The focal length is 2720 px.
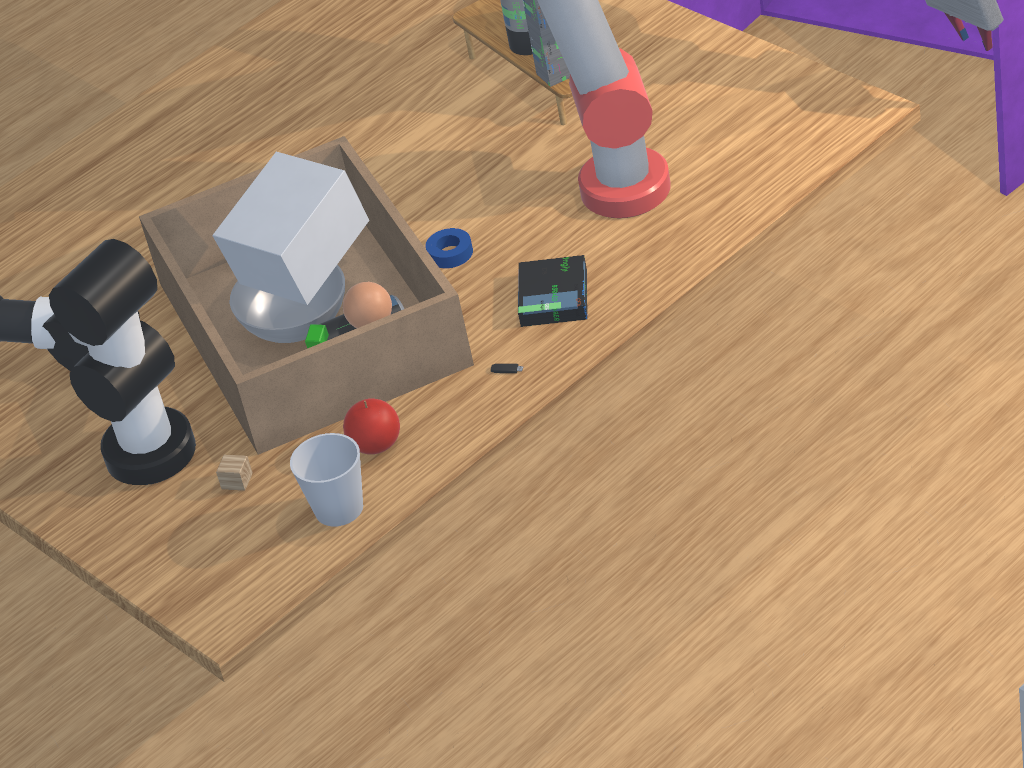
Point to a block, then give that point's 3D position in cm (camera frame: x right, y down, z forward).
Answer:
[316,335], at (-24.7, -6.1, 343.7)

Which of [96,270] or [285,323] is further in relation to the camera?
[285,323]

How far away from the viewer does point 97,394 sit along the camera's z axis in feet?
10.922

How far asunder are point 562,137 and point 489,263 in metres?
0.279

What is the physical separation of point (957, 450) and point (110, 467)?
1395 mm

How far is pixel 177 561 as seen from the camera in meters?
3.299

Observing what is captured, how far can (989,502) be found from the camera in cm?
405.8

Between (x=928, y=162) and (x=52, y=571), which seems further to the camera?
(x=928, y=162)

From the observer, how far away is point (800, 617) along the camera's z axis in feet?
12.948

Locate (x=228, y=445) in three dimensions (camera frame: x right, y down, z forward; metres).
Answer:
(-0.359, 0.078, 3.442)

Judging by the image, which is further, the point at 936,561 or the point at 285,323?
the point at 936,561

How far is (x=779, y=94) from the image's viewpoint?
3.808 meters

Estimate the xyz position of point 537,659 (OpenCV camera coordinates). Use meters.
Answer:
(0.037, 0.402, 3.967)

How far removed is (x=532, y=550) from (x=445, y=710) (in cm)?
33.0

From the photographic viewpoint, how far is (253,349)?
11.714ft

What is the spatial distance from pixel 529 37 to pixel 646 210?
0.355 meters

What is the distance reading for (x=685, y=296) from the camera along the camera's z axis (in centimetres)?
352.7

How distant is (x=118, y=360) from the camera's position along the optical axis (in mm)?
3297
